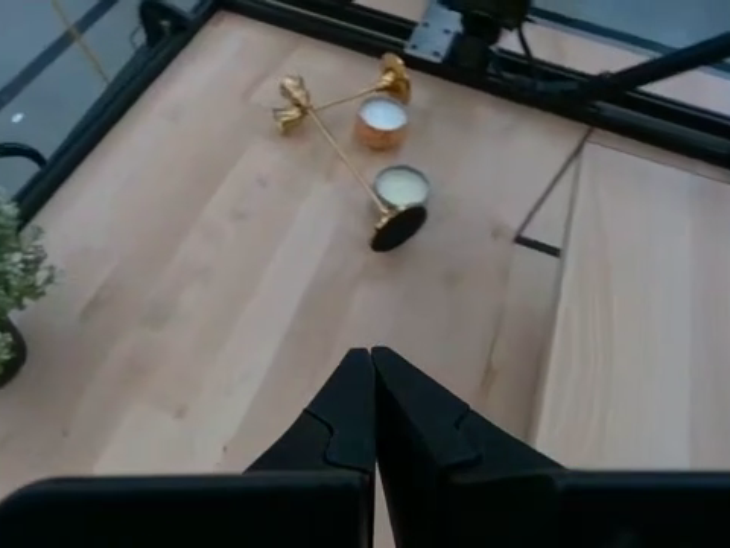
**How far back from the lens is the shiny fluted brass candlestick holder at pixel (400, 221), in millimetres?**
489 mm

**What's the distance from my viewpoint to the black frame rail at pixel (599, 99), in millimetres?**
615 mm

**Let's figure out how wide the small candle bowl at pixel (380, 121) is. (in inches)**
2.3 in

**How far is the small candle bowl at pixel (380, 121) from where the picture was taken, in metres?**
0.576 m

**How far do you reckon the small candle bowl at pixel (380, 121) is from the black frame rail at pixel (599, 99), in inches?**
11.3 in

